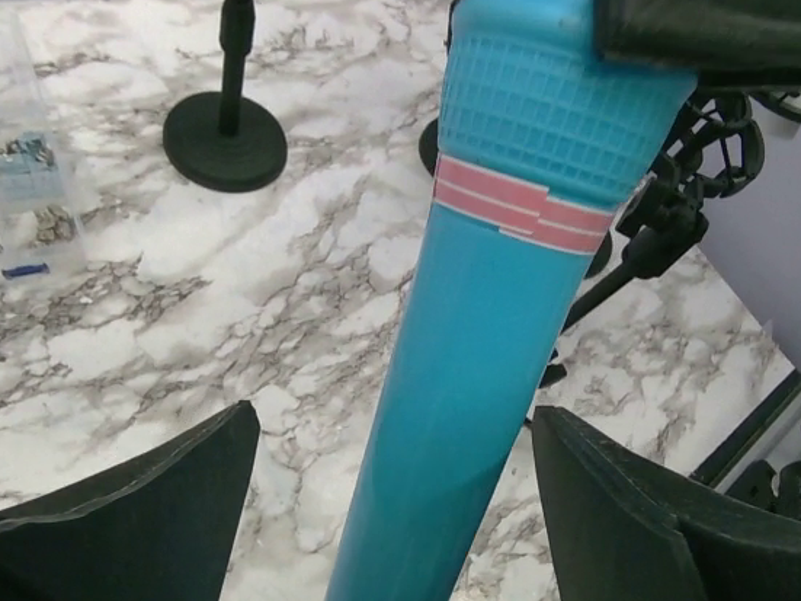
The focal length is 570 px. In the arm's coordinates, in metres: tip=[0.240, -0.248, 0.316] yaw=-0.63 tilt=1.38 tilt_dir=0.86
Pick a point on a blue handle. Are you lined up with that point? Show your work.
Blue handle: pixel (463, 400)
Spot straight below the gripper: (398, 420)
Offset right in the picture ≈ 0.003 m
Offset up in the picture ≈ -0.008 m (measured parallel to the ground, though from here the point appears above the landing spot)
Picture right, in the arm's axes = (cos(yaw), sin(yaw)) = (cos(-0.63), sin(-0.63)) = (0.808, -0.589)
Picture up, in the arm's axes = (-sin(yaw), cos(yaw)) = (0.589, 0.808)
Move = offset right · picture right + offset up · picture up = 0.003 · (0.808, -0.589) + (-0.008) · (0.589, 0.808) = (-0.002, -0.008) m
Target = tip + move = (0.240, -0.248) + (-0.002, -0.008) = (0.238, -0.256) m
Distance to move = √((-0.002)² + (-0.008)²) = 0.008 m
Lined up (within 0.02 m)? 0.008 < 0.02, so yes
